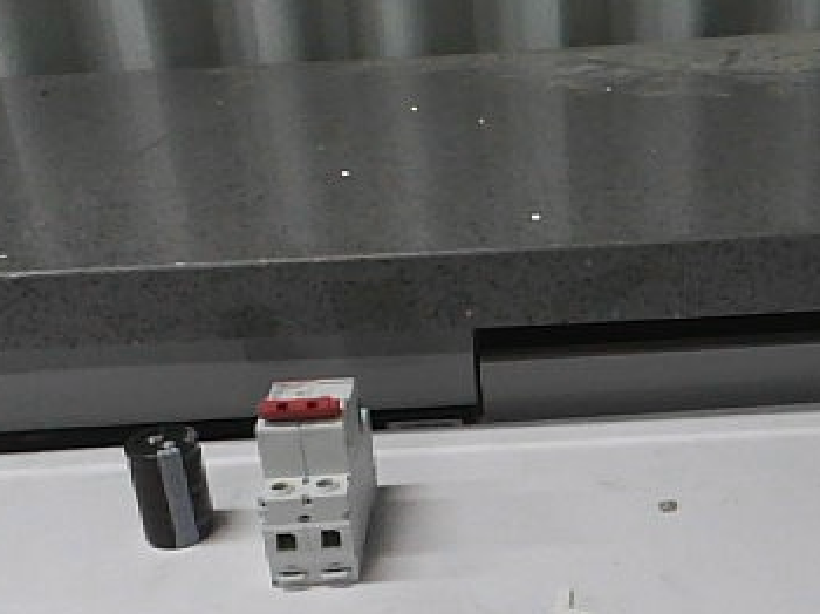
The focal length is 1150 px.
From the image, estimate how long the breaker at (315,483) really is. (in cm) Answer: Somewhere around 8.1 cm.
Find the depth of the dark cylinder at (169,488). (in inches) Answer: 18.8 in.
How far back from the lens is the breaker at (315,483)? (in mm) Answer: The camera is 451 mm from the breaker at (315,483).
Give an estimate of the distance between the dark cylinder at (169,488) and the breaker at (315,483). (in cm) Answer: Around 6.9 cm.
